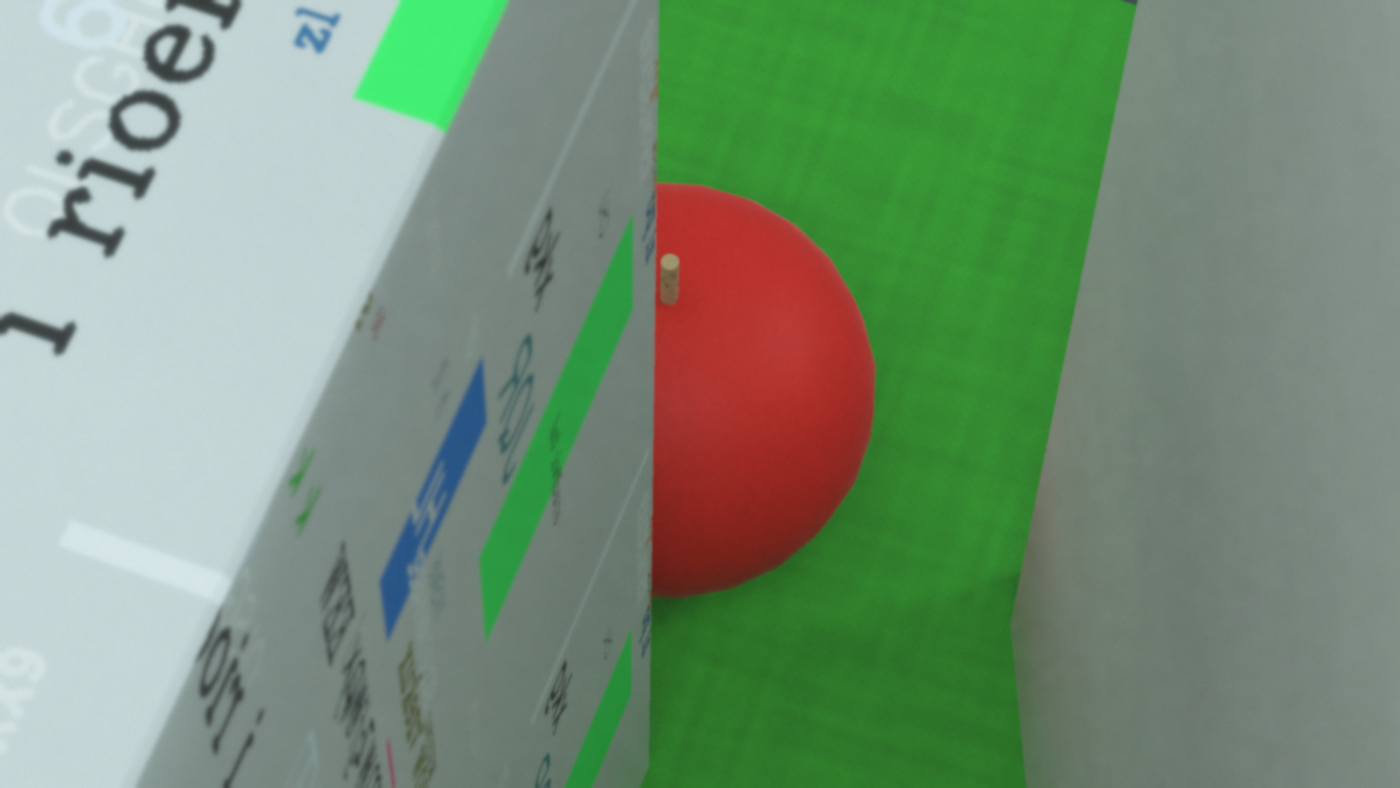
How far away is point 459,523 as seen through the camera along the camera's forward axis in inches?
15.84

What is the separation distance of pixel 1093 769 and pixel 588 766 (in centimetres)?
6.8

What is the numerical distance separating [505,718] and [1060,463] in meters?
0.11

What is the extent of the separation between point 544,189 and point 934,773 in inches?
8.87

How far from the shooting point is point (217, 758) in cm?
33.8

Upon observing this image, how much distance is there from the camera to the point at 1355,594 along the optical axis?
13.65 inches

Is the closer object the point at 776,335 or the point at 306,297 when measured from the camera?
the point at 306,297

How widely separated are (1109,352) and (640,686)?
101 millimetres

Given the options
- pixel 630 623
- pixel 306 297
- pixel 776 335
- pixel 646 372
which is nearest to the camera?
pixel 306 297

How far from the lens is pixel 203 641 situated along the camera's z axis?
1.051 ft

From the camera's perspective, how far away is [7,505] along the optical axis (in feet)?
1.06

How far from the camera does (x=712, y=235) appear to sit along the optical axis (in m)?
0.57

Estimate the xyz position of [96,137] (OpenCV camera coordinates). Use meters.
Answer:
(-0.051, -0.022, 0.341)

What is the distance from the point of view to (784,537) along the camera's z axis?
57.8cm

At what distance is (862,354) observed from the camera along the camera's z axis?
0.58m

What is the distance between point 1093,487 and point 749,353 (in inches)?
2.89

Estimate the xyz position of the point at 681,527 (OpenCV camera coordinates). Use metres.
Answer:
(-0.003, 0.019, 0.569)

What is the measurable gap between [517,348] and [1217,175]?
7.2 centimetres

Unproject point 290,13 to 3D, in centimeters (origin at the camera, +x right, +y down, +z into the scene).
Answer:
(-3.5, -3.3, 34.7)

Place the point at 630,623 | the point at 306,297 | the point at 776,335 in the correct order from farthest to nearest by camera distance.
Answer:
the point at 776,335
the point at 630,623
the point at 306,297

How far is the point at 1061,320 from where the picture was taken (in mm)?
631

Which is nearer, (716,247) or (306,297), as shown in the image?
(306,297)

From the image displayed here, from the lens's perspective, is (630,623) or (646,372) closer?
(646,372)
